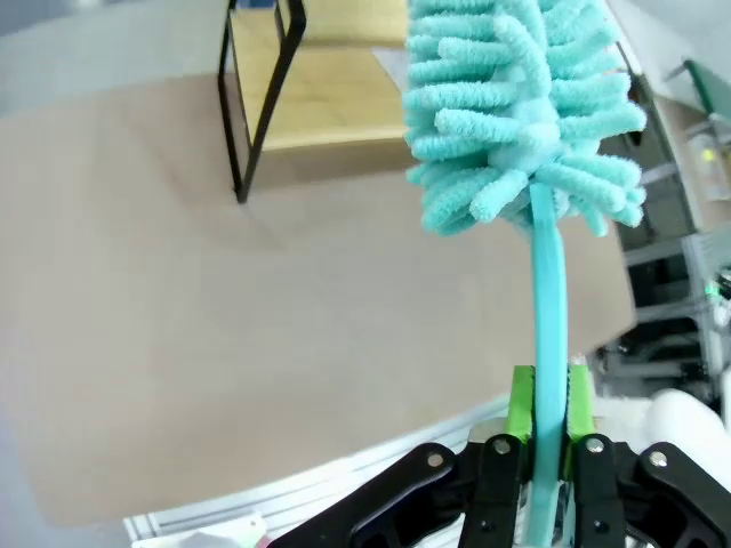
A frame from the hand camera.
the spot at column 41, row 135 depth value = 15 inches
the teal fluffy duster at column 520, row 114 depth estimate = 4 inches
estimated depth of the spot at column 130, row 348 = 17 inches
